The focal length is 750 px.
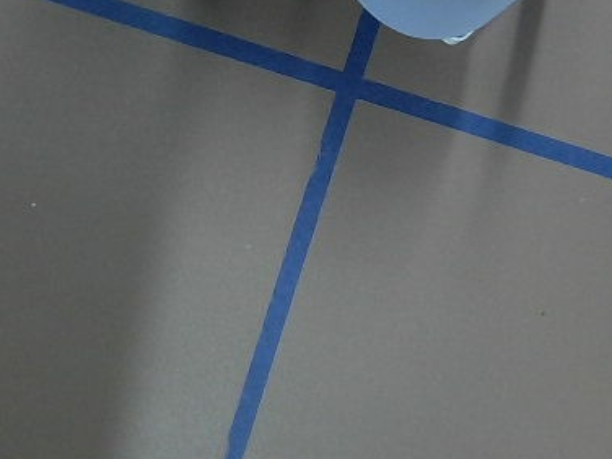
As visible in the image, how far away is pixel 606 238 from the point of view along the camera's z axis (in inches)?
14.51

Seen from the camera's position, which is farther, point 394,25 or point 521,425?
point 521,425

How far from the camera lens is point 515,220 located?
365 millimetres

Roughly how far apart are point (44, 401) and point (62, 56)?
6.46 inches

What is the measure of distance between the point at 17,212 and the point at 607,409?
304mm

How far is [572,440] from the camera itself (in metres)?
0.381

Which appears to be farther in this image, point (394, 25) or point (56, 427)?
point (56, 427)

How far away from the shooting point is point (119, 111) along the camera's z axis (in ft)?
1.144

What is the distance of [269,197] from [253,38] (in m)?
0.075

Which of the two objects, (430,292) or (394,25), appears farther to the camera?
(430,292)

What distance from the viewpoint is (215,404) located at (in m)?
0.369

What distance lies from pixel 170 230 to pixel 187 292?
0.102ft

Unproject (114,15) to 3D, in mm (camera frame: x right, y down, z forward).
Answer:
(-88, -99, 343)

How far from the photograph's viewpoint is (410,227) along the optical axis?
0.363 m

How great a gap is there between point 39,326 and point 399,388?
0.578 ft

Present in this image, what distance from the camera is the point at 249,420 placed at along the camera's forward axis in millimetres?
371

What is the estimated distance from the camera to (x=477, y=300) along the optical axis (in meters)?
0.369

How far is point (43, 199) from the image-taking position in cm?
35.2

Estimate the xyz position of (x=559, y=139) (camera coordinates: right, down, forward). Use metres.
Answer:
(0.122, -0.044, 0.361)

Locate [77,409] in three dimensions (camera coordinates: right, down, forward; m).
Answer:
(-0.110, 0.087, 0.366)

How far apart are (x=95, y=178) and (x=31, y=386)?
0.105 meters
